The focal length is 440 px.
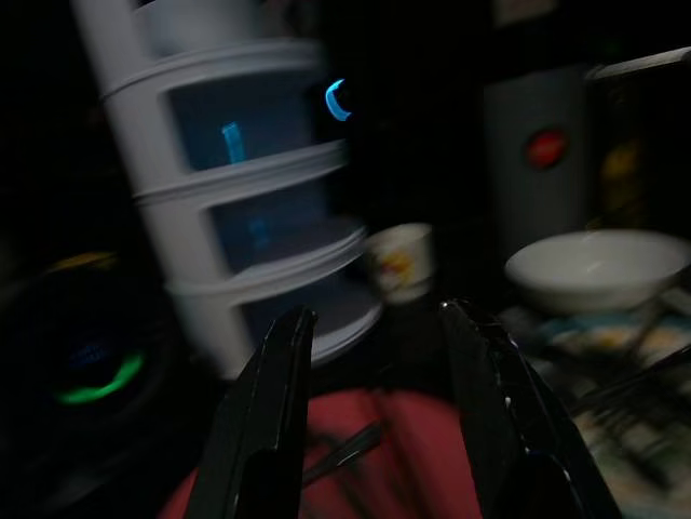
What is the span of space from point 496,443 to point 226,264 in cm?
38.5

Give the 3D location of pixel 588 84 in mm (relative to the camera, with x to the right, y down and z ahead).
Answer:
(275, -196, 503)

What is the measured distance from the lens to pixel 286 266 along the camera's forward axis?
43.4 cm

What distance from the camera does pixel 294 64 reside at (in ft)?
1.41

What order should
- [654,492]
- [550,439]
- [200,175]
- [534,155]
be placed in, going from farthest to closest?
[534,155] > [200,175] > [654,492] > [550,439]

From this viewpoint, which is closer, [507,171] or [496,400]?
[496,400]

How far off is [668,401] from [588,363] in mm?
61

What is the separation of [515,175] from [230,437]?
0.53 m

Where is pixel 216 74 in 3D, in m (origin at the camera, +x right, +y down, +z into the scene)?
(-0.118, -0.164, 0.395)

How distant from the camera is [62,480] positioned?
0.36 metres

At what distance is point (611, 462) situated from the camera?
9.81 inches

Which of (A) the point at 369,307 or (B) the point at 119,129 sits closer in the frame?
(B) the point at 119,129

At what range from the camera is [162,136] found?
0.40m

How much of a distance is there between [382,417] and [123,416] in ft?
0.71

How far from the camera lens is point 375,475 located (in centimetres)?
27.8

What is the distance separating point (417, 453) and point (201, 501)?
258 mm

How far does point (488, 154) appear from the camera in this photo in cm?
56.2

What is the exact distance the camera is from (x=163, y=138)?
1.313 ft

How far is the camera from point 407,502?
25.2cm

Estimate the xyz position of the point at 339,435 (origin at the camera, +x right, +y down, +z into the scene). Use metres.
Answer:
(-0.006, 0.130, 0.324)

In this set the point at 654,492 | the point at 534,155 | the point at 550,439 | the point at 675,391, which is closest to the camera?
the point at 550,439

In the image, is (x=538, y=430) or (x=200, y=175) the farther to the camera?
(x=200, y=175)

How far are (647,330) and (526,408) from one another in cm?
36.6
